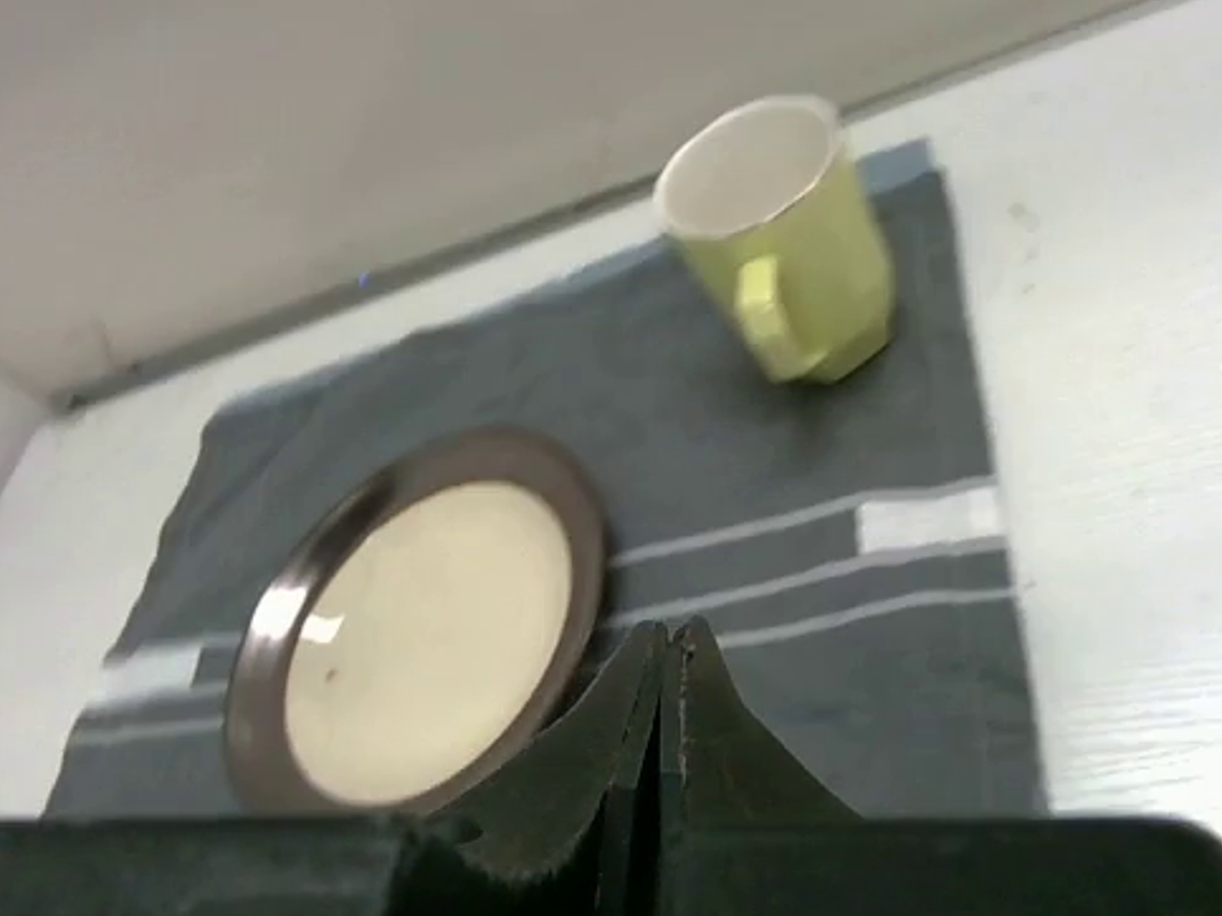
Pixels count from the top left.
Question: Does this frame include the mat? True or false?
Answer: True.

